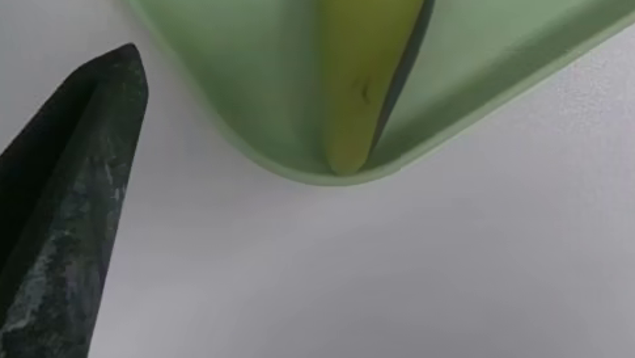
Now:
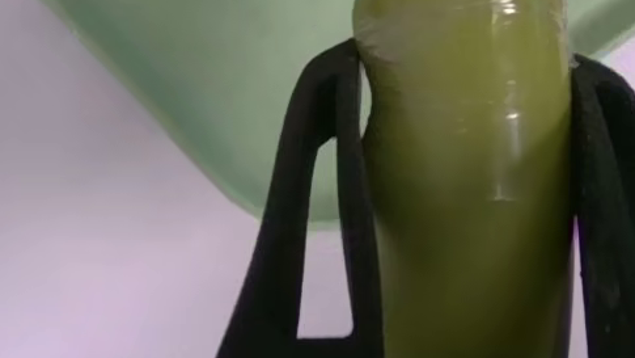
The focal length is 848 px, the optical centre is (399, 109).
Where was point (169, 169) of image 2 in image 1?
[166, 106]
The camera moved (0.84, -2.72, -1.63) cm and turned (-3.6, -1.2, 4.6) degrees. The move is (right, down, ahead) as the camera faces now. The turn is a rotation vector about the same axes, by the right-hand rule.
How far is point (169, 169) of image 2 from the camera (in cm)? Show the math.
Same point in image 1: (166, 106)
Lens distortion: small
With the camera's turn undone = (166, 106) rotated by (3.6, 1.2, -4.6) degrees = (183, 71)
Disparity in y = 71 − 169 = -98 px
Pixels from centre = 71 − 109 = -38 px
Depth = (focal length × move down − pixels from centre × move ahead) / disparity = (848 × (-2.72) − (-38) × (-1.63)) / (-98) = (-2306.56 − 61.94) / (-98) = -2368.5 / (-98) = 24.2 cm
